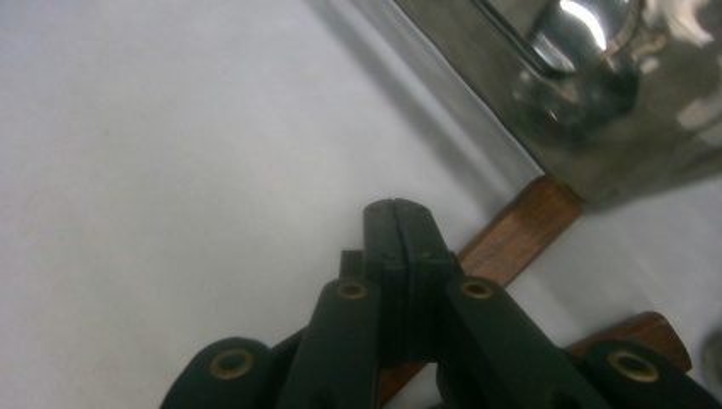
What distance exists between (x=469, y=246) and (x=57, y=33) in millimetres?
157

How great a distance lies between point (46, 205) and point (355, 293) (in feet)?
0.36

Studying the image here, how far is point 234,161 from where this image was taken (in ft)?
0.39

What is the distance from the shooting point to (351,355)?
54 millimetres

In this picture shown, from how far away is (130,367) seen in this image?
0.11 metres

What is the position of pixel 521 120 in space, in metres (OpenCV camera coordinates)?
(0.048, -0.025, 0.109)

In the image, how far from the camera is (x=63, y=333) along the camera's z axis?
108mm

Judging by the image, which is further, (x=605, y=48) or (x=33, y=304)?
(x=33, y=304)

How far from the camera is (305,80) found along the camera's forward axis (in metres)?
0.12

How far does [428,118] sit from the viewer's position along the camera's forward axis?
12.2 centimetres

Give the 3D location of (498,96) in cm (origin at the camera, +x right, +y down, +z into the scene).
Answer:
(4.2, -3.3, 11.2)

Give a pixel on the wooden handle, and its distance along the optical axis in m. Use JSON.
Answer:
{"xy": [513, 230], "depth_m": 0.096}

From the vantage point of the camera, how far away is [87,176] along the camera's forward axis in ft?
0.39

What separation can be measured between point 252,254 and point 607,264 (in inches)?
4.22

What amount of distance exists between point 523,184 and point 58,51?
0.17m

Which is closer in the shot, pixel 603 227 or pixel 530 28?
pixel 530 28

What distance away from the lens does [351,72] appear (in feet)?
0.41

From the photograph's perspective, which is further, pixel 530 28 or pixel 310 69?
pixel 310 69
